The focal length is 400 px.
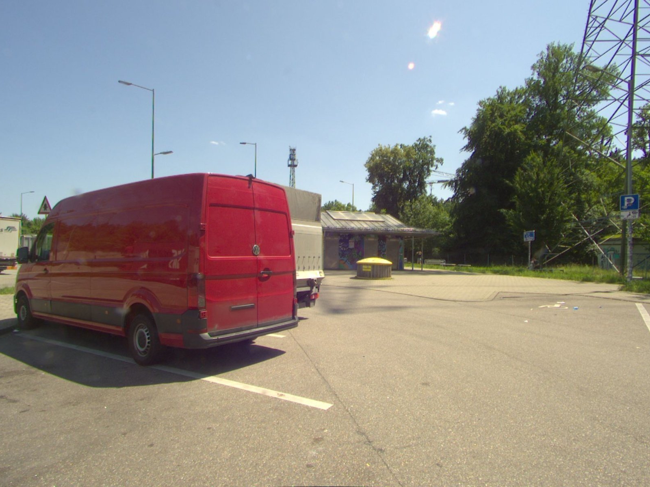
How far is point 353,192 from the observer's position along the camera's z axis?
6317 cm

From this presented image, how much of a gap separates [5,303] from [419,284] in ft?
49.6

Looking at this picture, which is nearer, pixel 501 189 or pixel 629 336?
pixel 629 336

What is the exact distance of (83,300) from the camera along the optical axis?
6.47 meters

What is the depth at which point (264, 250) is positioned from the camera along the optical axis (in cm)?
566

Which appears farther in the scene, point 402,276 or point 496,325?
point 402,276

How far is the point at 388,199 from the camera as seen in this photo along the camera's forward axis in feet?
214

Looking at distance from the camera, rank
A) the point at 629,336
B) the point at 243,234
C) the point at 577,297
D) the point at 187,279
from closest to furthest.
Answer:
1. the point at 187,279
2. the point at 243,234
3. the point at 629,336
4. the point at 577,297

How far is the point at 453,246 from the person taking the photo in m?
58.1

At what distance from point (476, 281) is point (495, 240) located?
31354mm

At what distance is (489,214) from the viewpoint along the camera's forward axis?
162 feet

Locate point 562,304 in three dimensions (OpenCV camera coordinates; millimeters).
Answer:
(7200, 1770, 12117)

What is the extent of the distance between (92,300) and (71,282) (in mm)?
723

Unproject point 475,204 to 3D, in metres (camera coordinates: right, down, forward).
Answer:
(18.84, -4.73, 50.24)

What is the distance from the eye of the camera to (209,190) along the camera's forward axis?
16.5ft

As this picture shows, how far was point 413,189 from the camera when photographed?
6195cm

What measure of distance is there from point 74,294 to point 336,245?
2336cm

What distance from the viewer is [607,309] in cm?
1086

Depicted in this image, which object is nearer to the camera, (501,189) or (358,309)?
(358,309)

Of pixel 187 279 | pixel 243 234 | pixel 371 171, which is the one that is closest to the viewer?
pixel 187 279

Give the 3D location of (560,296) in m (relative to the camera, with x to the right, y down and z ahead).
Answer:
(8.49, 1.83, 14.39)

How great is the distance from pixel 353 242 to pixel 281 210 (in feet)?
78.1

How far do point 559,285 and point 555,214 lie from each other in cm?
1491
